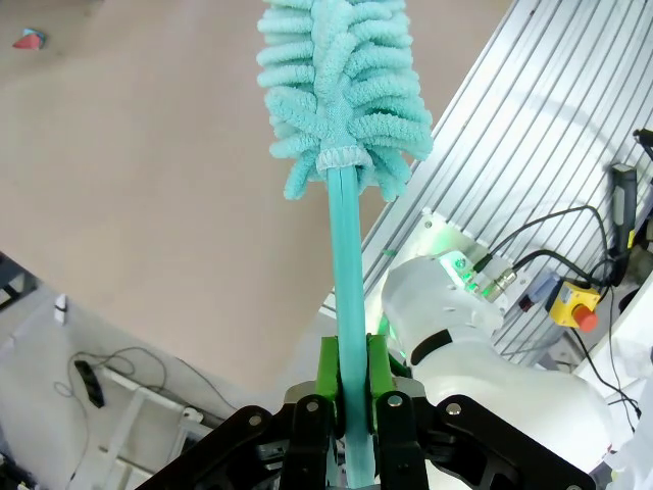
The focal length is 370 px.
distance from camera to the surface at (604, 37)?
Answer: 40.9 cm
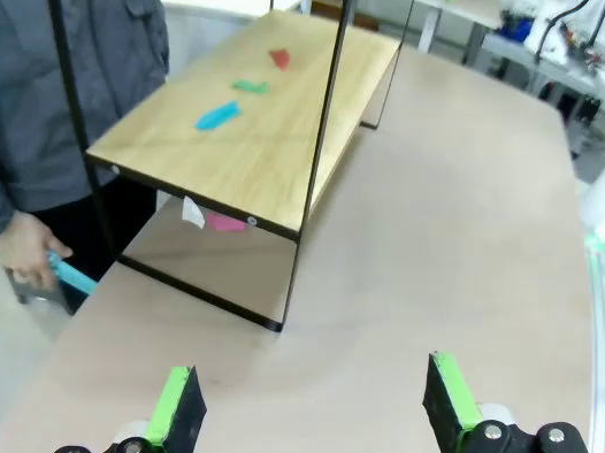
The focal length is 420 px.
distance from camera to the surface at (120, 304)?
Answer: 40.9 cm
